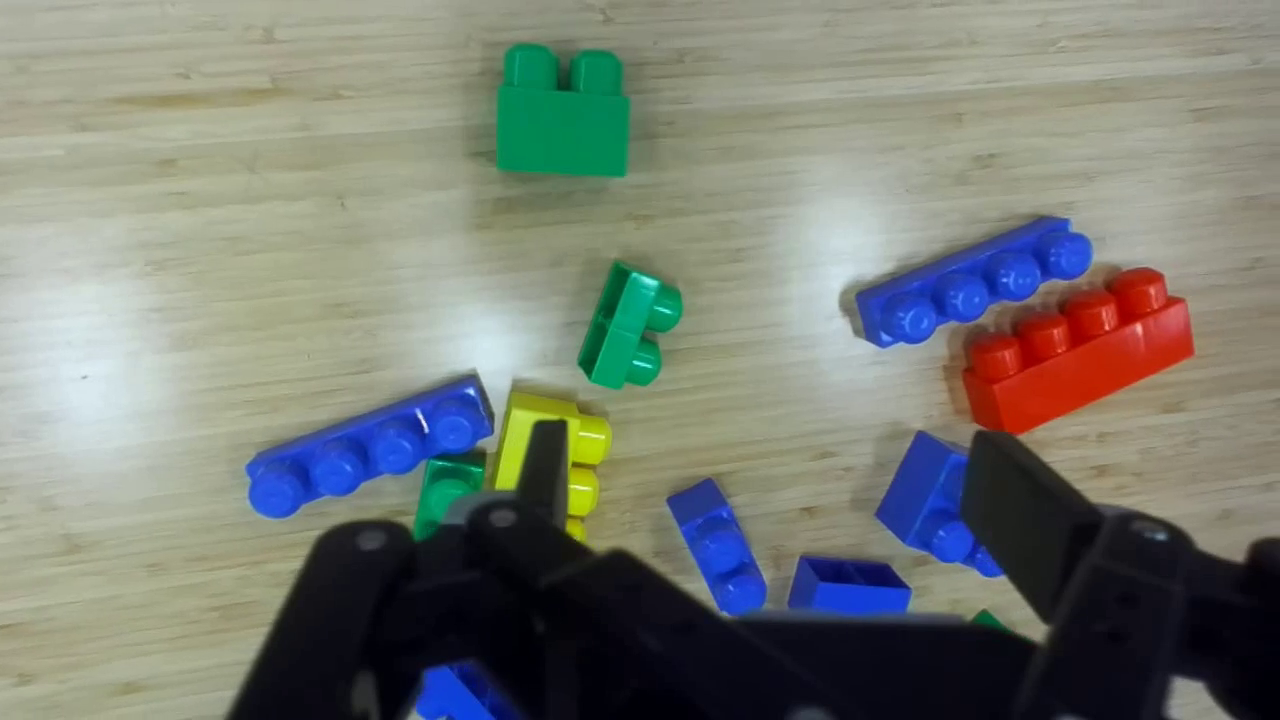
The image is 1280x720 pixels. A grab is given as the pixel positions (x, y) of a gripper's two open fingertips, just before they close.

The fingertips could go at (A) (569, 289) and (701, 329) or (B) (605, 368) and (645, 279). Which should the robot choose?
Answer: A

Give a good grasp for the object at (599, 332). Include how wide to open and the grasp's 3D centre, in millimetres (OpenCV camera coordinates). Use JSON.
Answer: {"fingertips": [[594, 389], [657, 256]], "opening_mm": 83, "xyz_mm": [-9, -22, 410]}

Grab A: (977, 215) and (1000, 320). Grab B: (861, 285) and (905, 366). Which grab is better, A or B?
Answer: A

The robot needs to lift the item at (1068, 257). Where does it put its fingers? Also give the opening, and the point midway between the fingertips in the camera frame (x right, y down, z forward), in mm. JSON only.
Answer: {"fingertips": [[945, 338], [990, 211]], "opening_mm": 77, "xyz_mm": [191, -51, 431]}

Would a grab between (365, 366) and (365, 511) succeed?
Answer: Yes

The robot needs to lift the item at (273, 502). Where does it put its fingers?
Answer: [[354, 396], [394, 481]]

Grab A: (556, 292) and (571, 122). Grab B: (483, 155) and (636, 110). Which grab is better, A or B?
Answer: B

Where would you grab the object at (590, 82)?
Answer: [[479, 106], [643, 120]]

